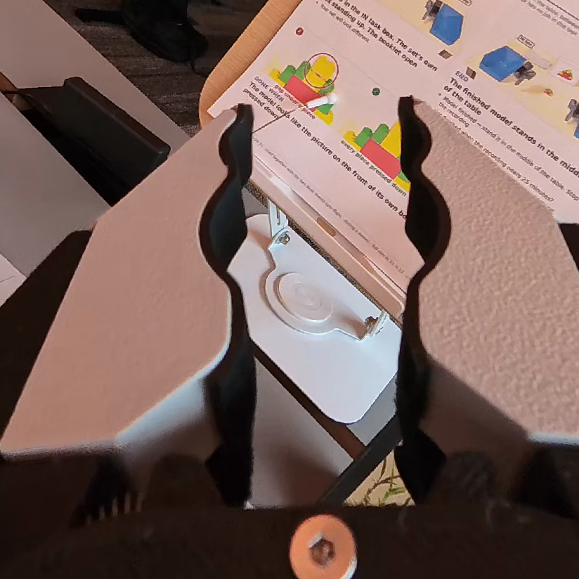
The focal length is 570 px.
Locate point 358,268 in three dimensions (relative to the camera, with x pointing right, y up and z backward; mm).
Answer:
(53, 23, -423)

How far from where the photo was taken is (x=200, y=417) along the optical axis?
0.077 meters

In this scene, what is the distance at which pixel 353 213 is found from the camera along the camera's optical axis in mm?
431

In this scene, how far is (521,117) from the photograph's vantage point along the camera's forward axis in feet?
1.250

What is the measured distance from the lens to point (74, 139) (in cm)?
58.3

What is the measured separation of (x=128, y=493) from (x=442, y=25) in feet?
1.362

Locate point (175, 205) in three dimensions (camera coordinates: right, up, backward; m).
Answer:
(-0.020, 0.016, -0.100)

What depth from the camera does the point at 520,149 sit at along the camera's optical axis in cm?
38.5

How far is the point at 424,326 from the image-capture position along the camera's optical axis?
0.078 m

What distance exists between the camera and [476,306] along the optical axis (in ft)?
0.262

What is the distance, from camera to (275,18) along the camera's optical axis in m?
0.447

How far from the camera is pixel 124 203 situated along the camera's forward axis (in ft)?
0.331

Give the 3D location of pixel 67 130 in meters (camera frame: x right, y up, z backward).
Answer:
(-0.228, 0.174, -0.582)
